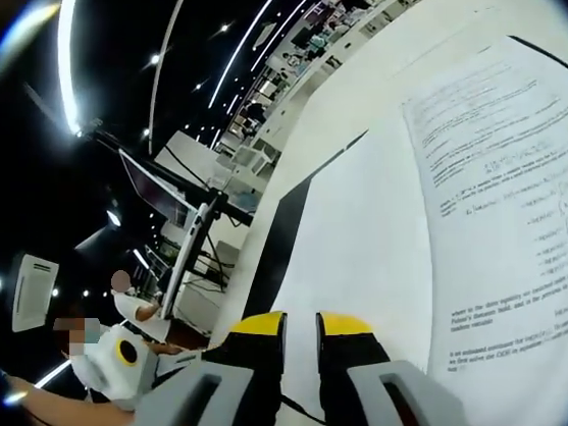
From where the picture was taken, the spot at pixel (293, 224) is about 322 millimetres away.
As far as I can tell, the spot at pixel (342, 287) is 158 millimetres from the camera.
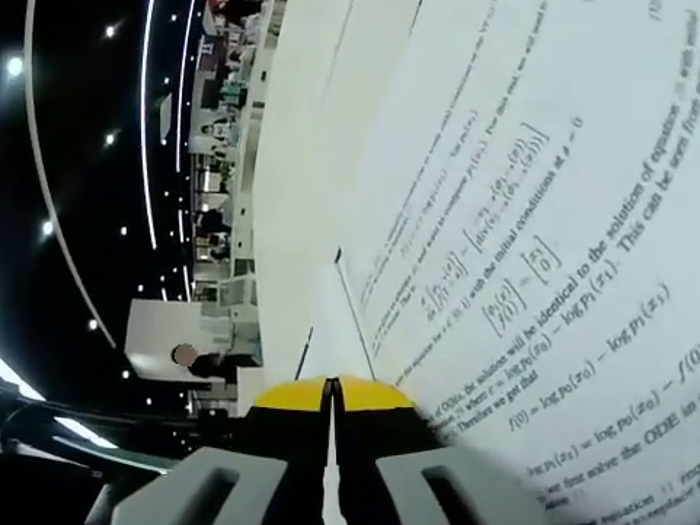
From where the picture was taken, the spot at pixel (320, 381) is about 106 millimetres away.
As far as I can tell, the spot at pixel (382, 21) is 125 millimetres from the camera.
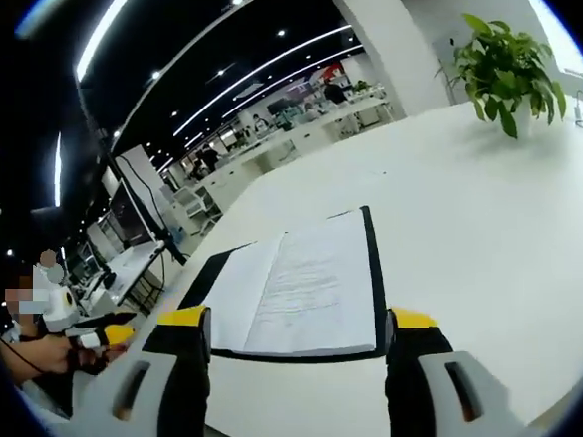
From where the picture was taken, the spot at pixel (351, 165) is about 681 millimetres away.
As far as I can tell, the spot at pixel (407, 184) is 423 millimetres from the camera.
